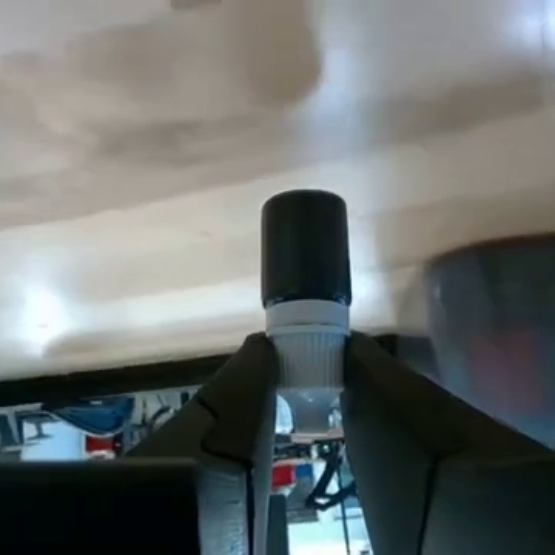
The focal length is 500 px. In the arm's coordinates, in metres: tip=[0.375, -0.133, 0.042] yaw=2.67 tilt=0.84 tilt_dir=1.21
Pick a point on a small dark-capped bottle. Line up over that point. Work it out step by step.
Small dark-capped bottle: pixel (304, 276)
Spot straight below the gripper: (285, 162)
Offset right in the picture ≈ -0.001 m
Offset up in the picture ≈ 0.017 m (measured in the arm's xy plane; from this camera angle, the point appears below the landing spot)
Picture right, in the arm's axes = (cos(yaw), sin(yaw)) = (cos(2.67), sin(2.67)) = (-0.891, 0.454)
Picture up, in the arm's axes = (-sin(yaw), cos(yaw)) = (-0.454, -0.891)
Move = offset right × picture right + offset up × picture up = -0.001 × (-0.891, 0.454) + 0.017 × (-0.454, -0.891) = (-0.007, -0.016) m
Goal = tip + move = (0.375, -0.133) + (-0.007, -0.016) = (0.368, -0.149) m
Length of the move = √((-0.007)² + (-0.016)²) = 0.017 m
Lined up before moving (within 0.02 m)? 0.017 < 0.02, so yes
